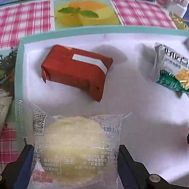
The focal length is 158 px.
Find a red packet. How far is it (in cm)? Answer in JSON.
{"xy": [76, 71], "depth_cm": 16.8}
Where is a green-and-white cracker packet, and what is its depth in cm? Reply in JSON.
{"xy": [176, 70], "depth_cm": 17.0}
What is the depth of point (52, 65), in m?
0.170
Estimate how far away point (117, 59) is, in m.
0.204
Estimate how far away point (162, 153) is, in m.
0.161
